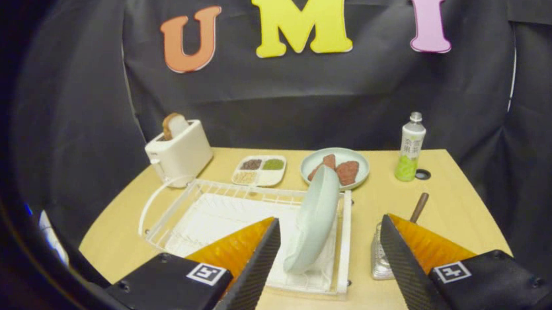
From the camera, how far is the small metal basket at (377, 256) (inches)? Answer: The depth is 11.4 in.
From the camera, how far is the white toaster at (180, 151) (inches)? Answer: The depth is 23.5 in.
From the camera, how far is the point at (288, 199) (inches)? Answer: The depth is 20.0 in.
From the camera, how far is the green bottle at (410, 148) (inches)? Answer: The depth is 17.4 in.
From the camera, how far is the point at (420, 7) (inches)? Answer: The depth is 15.9 in.
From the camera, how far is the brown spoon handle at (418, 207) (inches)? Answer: The depth is 10.1 in.
